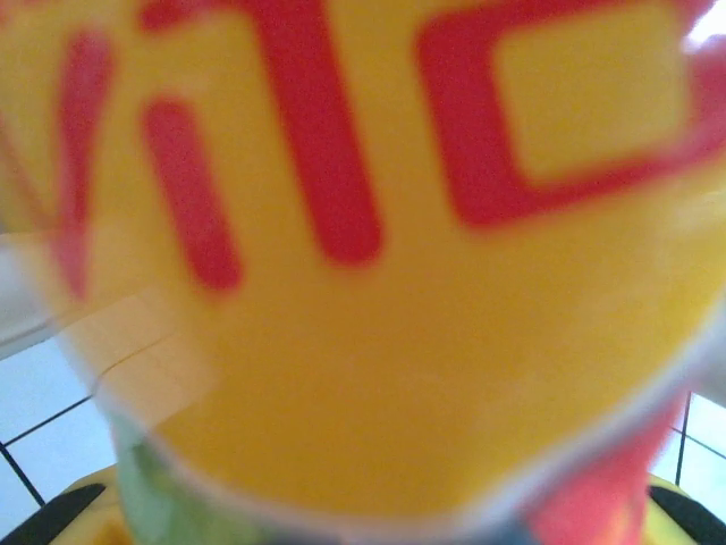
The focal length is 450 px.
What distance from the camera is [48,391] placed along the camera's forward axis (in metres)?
0.43

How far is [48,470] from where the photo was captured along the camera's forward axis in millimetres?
372

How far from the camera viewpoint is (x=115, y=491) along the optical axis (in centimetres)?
6.3

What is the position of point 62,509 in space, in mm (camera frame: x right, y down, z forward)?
(-39, 31, 58)

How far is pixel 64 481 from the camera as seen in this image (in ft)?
1.20

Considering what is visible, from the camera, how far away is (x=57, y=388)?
0.43m

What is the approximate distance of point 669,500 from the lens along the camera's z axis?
6.0cm

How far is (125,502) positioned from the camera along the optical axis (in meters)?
0.06

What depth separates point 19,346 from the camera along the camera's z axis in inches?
18.21

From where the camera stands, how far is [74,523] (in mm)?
56
